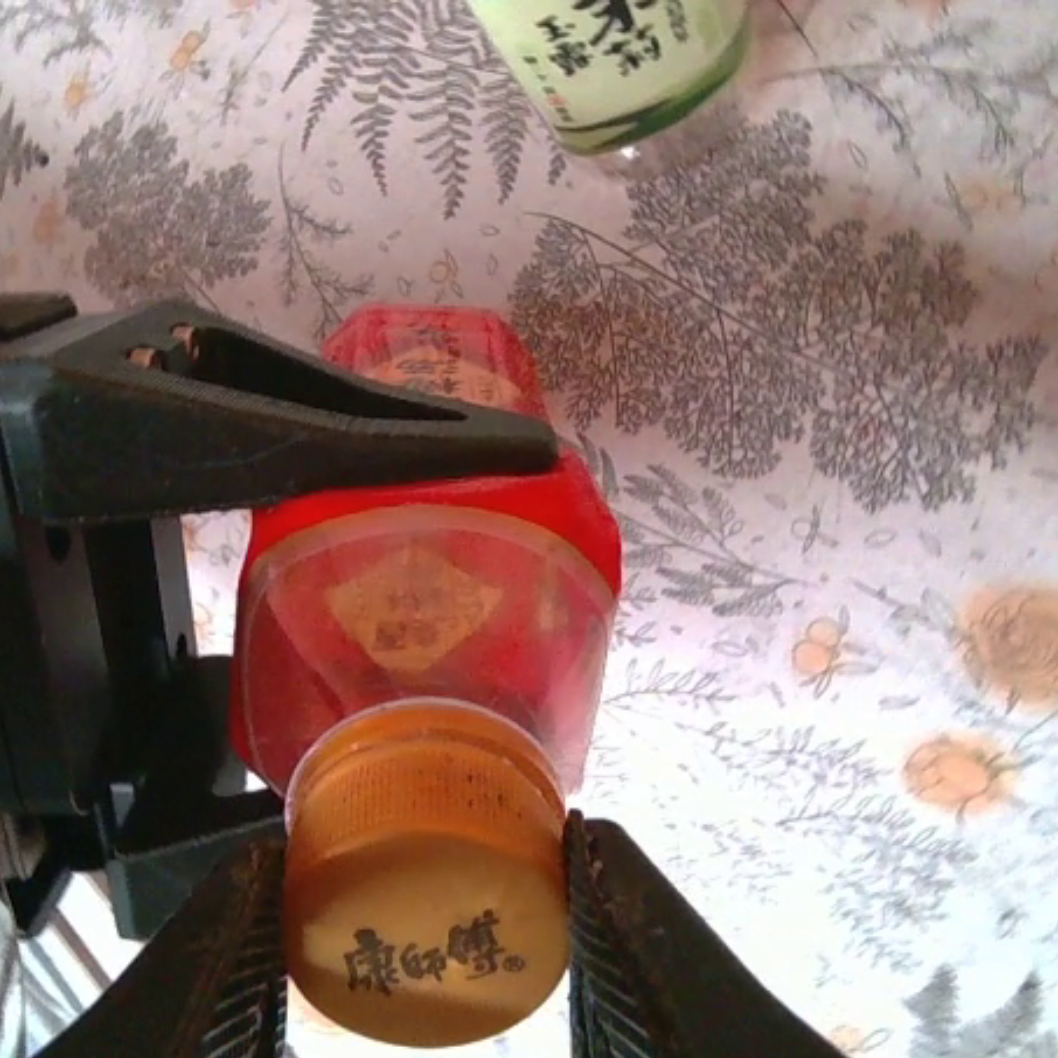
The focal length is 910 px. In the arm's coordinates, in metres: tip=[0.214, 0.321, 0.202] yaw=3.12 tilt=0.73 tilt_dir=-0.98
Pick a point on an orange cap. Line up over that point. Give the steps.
Orange cap: pixel (419, 900)
Going straight down, the gripper lands at: (419, 873)
Gap right in the picture ~ 0.006 m
Gap up in the picture ~ 0.000 m
Picture right, in the arm's axes = (cos(yaw), sin(yaw)) = (cos(3.12), sin(3.12)) = (-1.000, 0.022)
Picture up, in the arm's axes = (-sin(yaw), cos(yaw)) = (-0.022, -1.000)
Move = gap right * picture right + gap up * picture up = 0.006 * (-1.000, 0.022) + 0.000 * (-0.022, -1.000) = (-0.006, 0.000) m
Goal = tip + move = (0.214, 0.321) + (-0.006, 0.000) = (0.208, 0.321) m
Length of the move = sqrt((-0.006)**2 + 0.000**2) = 0.006 m
Already lined up (within 0.02 m)? 0.006 < 0.02, so yes
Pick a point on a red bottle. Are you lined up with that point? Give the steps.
Red bottle: pixel (433, 550)
Going straight down, the gripper lands at: (419, 873)
Gap right in the picture ~ -0.006 m
Gap up in the picture ~ 0.036 m
Picture right, in the arm's axes = (cos(yaw), sin(yaw)) = (cos(3.12), sin(3.12)) = (-1.000, 0.022)
Picture up, in the arm's axes = (-sin(yaw), cos(yaw)) = (-0.022, -1.000)
Move = gap right * picture right + gap up * picture up = -0.006 * (-1.000, 0.022) + 0.036 * (-0.022, -1.000) = (0.005, -0.036) m
Goal = tip + move = (0.214, 0.321) + (0.005, -0.036) = (0.219, 0.285) m
Length of the move = sqrt(0.005**2 + (-0.036)**2) = 0.036 m
Lined up (within 0.02 m)? 0.036 >= 0.02, so no
